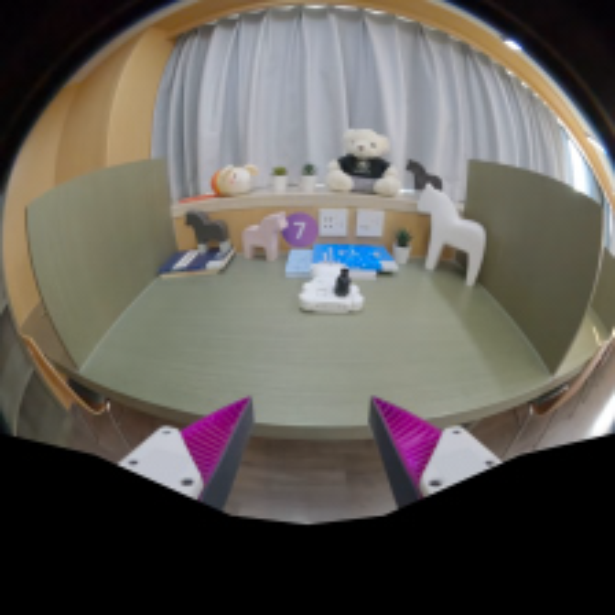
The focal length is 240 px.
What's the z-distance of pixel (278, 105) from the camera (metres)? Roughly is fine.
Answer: around 0.86 metres
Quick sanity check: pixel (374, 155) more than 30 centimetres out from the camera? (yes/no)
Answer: yes
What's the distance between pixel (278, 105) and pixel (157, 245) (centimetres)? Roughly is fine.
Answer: around 89 centimetres
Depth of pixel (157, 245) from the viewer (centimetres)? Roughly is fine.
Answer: around 66 centimetres
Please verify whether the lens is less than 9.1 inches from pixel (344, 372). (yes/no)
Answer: no
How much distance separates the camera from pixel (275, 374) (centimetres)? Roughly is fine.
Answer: around 37 centimetres
